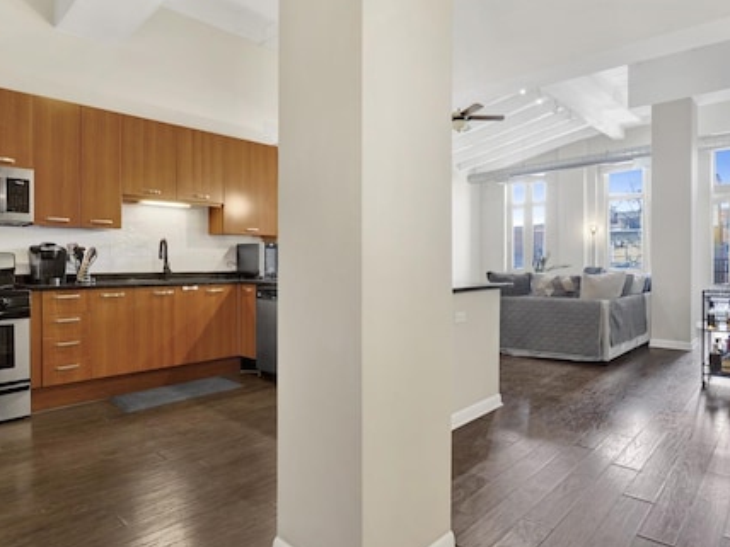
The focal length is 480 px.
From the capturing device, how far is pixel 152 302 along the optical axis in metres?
4.23

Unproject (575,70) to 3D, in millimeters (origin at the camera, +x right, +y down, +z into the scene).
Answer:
(1843, -1768, 3877)

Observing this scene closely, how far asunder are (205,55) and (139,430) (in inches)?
141

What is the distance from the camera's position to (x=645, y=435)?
110 inches

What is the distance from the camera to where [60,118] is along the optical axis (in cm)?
400

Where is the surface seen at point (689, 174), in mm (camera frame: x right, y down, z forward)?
(4141, -1261, 5490)

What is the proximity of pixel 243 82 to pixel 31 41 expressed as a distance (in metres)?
1.76

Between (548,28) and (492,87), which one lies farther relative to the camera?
(492,87)

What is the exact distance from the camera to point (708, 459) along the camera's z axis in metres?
2.40

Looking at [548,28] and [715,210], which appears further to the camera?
[715,210]

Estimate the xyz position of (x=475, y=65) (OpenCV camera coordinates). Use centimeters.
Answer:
(100, -186, 410)

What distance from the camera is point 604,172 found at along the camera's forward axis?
32.2ft

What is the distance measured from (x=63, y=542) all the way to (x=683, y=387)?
4300 mm

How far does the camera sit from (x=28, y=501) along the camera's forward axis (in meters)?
2.42

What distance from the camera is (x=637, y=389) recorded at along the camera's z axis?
3.80 meters

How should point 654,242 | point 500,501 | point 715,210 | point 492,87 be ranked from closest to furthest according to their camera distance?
point 500,501 < point 492,87 < point 654,242 < point 715,210

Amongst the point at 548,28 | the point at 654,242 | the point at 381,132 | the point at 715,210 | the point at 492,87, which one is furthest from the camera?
the point at 715,210

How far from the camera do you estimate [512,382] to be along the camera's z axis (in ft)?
13.7

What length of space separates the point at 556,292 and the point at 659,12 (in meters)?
3.96

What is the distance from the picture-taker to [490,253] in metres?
11.8

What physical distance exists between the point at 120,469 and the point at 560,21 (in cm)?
404

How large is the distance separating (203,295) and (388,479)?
3.38 meters

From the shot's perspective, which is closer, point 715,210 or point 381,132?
point 381,132
